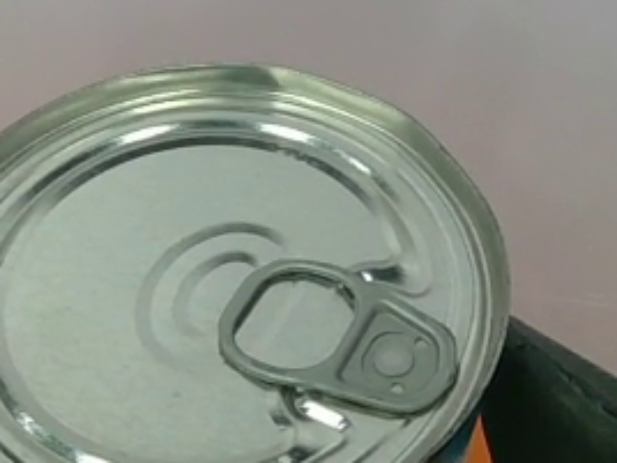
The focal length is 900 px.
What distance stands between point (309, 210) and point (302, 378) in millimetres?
29

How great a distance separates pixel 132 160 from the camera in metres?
0.140

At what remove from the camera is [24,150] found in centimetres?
14.0

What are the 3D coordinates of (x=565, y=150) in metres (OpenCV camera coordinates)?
(0.094, -0.030, 0.338)

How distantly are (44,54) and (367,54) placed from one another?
12.5 cm

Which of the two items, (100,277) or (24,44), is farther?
(24,44)

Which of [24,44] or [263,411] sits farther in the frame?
[24,44]

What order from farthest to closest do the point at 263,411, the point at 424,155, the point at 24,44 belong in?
the point at 24,44, the point at 424,155, the point at 263,411

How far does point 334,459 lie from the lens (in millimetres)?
108

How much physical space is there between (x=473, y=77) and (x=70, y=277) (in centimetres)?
22.3

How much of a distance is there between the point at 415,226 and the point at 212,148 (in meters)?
0.035

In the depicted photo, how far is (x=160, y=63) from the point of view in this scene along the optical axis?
1.104ft

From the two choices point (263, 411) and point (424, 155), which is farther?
point (424, 155)

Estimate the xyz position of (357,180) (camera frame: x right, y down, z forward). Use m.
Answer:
(0.007, -0.008, 0.137)

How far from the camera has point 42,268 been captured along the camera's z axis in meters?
0.126

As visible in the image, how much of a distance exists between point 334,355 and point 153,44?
23.8cm

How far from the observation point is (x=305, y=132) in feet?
0.473

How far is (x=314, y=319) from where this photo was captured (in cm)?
12.2

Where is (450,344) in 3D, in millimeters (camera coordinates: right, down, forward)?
(18, 15, 118)

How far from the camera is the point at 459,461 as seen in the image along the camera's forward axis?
124 millimetres

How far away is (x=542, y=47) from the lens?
12.08 inches

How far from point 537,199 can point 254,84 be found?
23.0 centimetres

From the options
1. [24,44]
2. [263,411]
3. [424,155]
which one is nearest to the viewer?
[263,411]
